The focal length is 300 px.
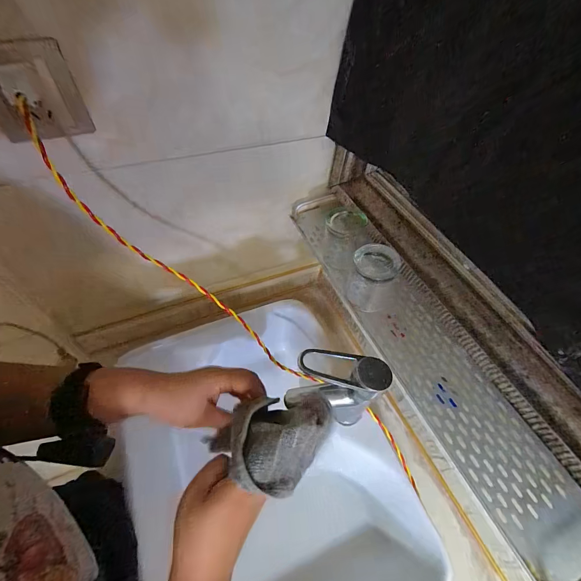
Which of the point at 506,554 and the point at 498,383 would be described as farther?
the point at 506,554

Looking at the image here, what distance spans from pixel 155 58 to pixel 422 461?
72.8 cm

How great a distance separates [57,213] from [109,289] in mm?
173

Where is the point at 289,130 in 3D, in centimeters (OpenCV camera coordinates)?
(-0.2, -24.1, 45.6)

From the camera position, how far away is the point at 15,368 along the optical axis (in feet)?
1.124

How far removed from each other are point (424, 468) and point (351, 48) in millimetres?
678

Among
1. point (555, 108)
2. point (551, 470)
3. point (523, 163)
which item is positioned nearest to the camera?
point (551, 470)

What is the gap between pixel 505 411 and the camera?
37.9cm

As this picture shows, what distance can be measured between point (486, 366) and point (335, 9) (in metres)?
0.443

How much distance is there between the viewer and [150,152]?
1.324 ft

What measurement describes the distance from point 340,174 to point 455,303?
28.3 cm

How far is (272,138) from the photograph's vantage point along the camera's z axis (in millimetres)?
453

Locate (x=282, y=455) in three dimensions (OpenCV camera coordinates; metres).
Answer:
(-0.007, 0.145, 0.266)

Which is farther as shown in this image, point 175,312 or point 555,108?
point 175,312

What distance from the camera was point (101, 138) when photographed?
0.365 meters

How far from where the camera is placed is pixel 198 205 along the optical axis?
0.493 metres

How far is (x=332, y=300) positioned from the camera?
0.729m

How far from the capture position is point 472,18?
1.105 ft

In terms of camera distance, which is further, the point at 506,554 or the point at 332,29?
the point at 506,554

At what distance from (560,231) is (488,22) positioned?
11.04 inches

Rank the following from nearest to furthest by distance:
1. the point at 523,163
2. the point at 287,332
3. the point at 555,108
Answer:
the point at 555,108
the point at 523,163
the point at 287,332

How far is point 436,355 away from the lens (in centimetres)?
41.9

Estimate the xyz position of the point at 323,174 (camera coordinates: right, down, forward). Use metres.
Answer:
(0.058, -0.204, 0.531)
